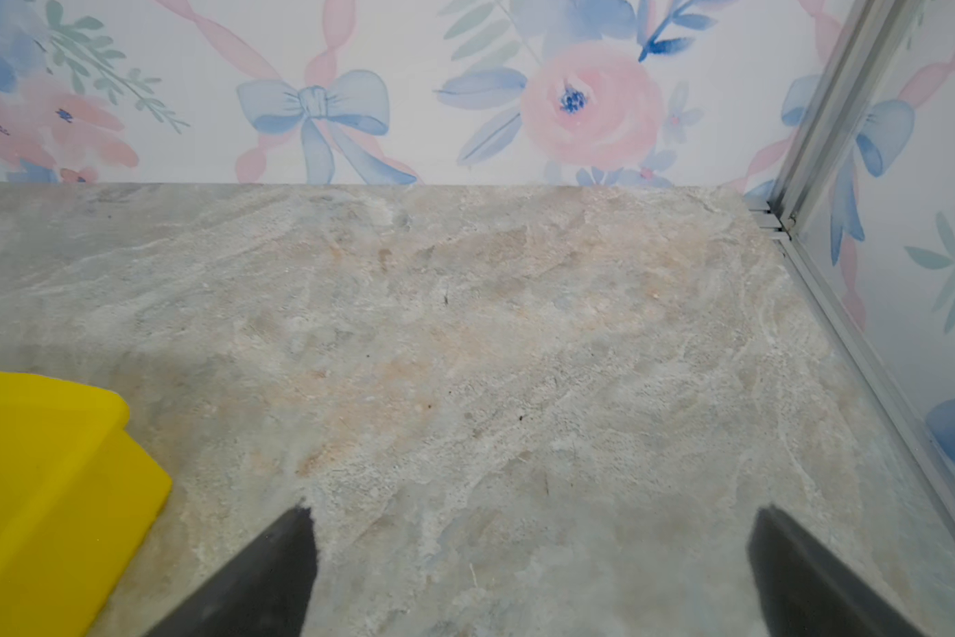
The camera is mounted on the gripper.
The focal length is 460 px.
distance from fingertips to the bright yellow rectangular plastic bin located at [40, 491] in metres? 0.236 m away.
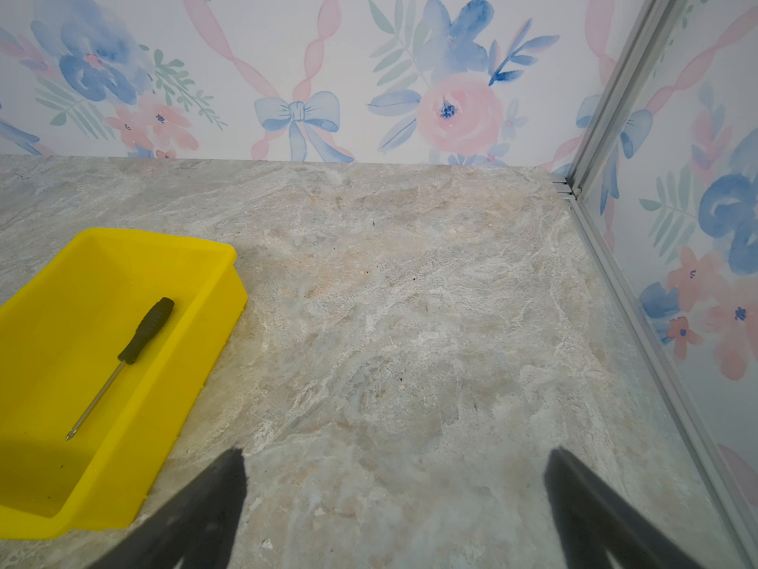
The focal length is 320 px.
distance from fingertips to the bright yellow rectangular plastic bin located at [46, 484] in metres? 0.357 m away.
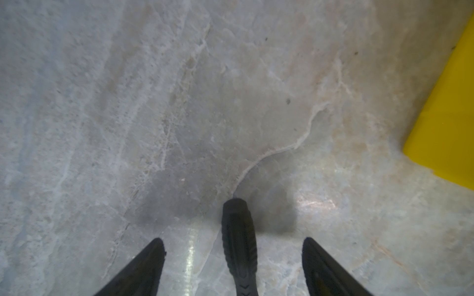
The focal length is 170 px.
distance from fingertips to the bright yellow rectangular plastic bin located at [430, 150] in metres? 0.105 m away.
